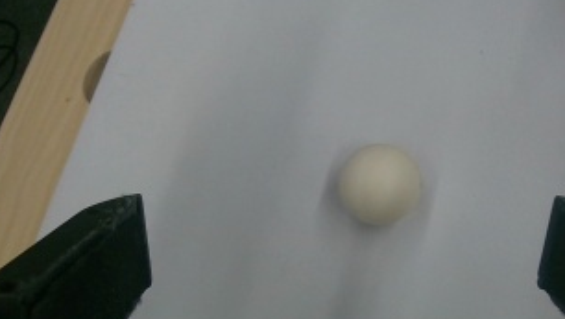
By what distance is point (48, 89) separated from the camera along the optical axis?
1.083 feet

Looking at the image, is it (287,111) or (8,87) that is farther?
(8,87)

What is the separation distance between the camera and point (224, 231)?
0.235 metres

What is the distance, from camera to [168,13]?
0.299 metres

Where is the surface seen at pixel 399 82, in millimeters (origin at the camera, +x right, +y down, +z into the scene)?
(69, -45, 233)

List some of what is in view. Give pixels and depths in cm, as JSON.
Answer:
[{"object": "ball", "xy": [381, 185], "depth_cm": 18.0}]

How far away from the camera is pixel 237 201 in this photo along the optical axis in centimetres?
23.9

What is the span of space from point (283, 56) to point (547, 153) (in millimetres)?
163

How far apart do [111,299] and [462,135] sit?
0.195 meters

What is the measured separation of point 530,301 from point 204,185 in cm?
18.7

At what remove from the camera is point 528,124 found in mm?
205

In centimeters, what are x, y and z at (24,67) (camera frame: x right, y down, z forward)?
(-78.9, -28.2, 128.6)

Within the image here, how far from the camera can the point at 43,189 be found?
0.989 ft

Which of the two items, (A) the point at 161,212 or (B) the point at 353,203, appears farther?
(A) the point at 161,212

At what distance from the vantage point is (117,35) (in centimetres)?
32.8

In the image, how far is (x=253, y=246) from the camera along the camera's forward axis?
0.227 meters

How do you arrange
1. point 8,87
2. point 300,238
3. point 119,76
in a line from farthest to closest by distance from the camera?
point 8,87 > point 119,76 > point 300,238

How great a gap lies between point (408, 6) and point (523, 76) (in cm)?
8.0
